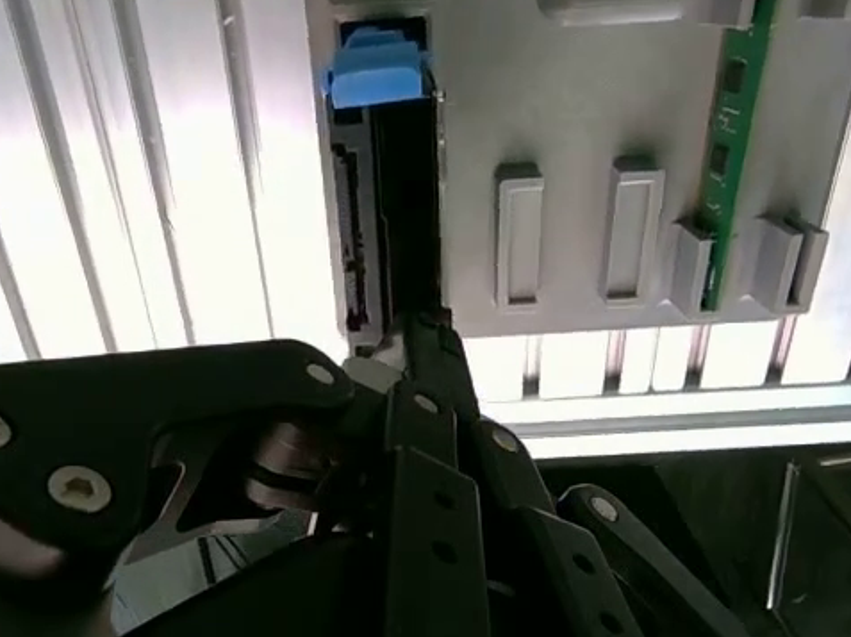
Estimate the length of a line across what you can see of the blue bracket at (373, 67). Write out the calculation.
Actual size ≈ 1.7 cm
Edges: (330, 67), (425, 67)
Apparent size = 425 − 330 = 95 px
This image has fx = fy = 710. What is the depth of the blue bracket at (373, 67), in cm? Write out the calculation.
Depth = focal length × actual size ÷ apparent size = 710 × 1.7 ÷ 95 = 12.7 cm
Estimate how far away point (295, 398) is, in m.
0.104
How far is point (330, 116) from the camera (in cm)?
13.8
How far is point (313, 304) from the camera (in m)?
0.324
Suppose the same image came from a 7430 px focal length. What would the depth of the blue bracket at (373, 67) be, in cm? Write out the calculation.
Depth = focal length × actual size ÷ apparent size = 7430 × 1.7 ÷ 95 = 133.0 cm
